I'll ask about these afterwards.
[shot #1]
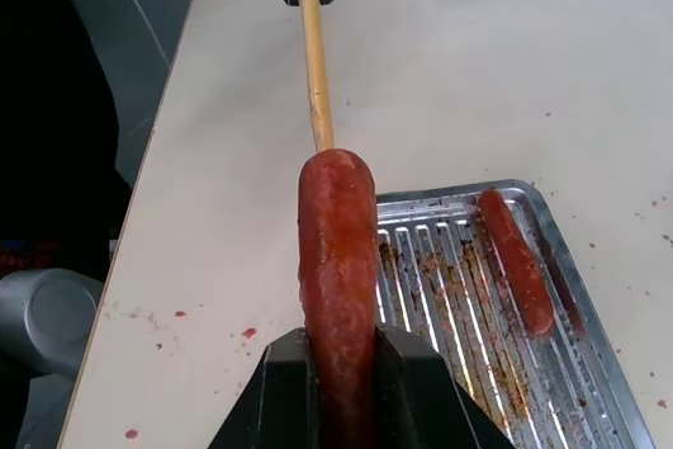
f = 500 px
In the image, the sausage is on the right.
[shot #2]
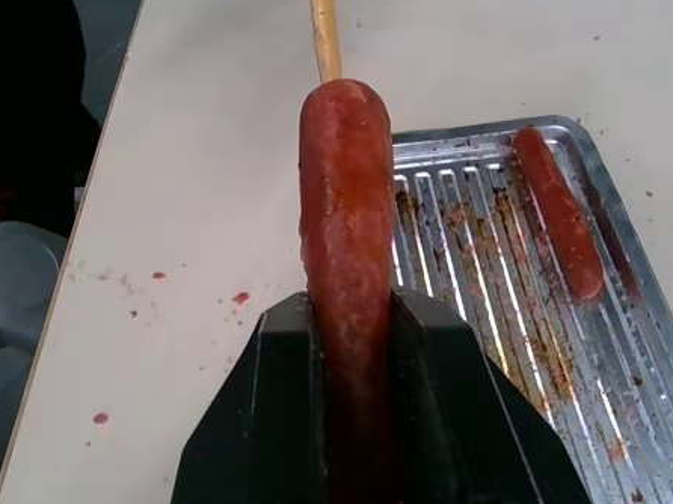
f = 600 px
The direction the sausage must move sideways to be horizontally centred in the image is left.
